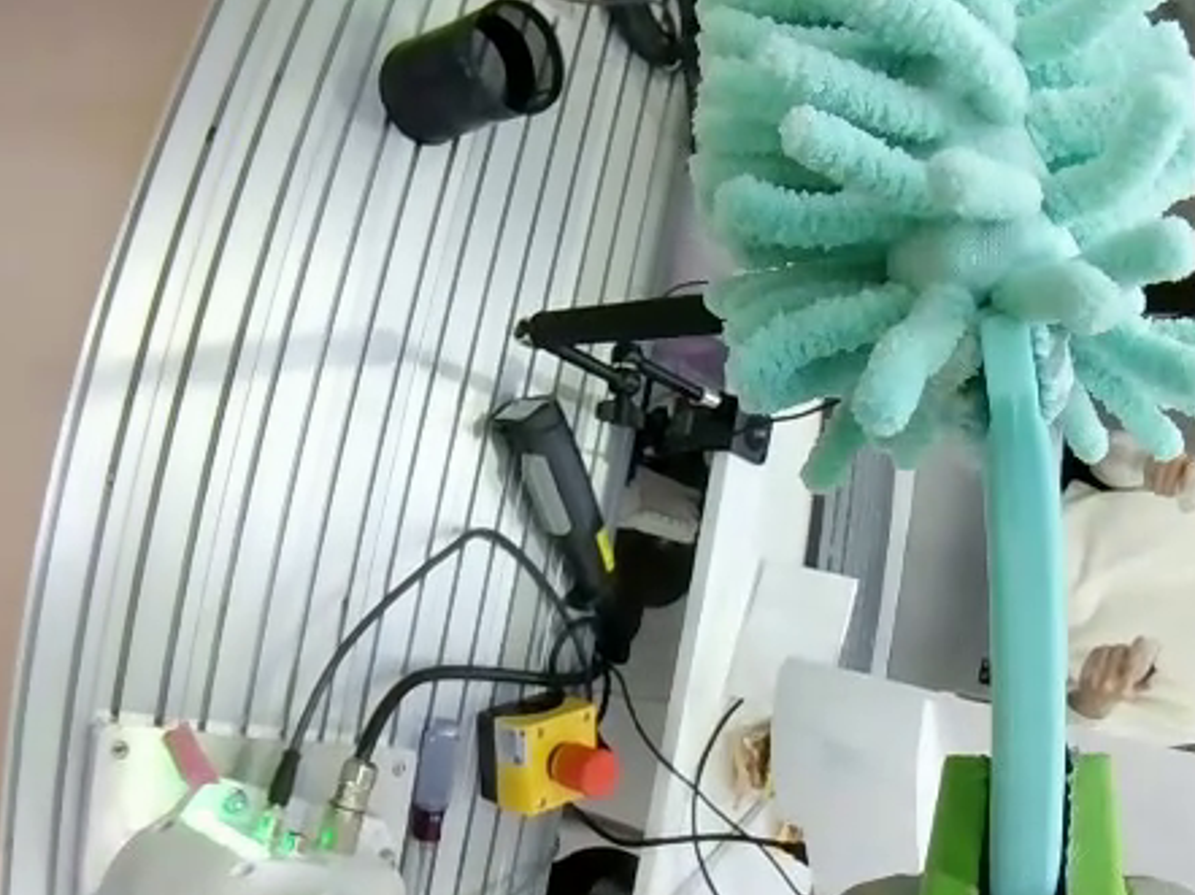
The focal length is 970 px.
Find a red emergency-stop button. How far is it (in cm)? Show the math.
Pixel: (582, 766)
Edge pixels: (550, 770), (617, 770)
Apparent span = 617 - 550 = 67 px
Physical span ≈ 4.9 cm
Depth = focal length × physical span / apparent span = 970 × 4.9 / 67 = 70.9 cm
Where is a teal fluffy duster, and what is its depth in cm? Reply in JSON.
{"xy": [950, 131], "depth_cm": 12.1}
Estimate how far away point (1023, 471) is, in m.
0.121
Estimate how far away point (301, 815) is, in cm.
54.3
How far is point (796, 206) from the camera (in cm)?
13.1
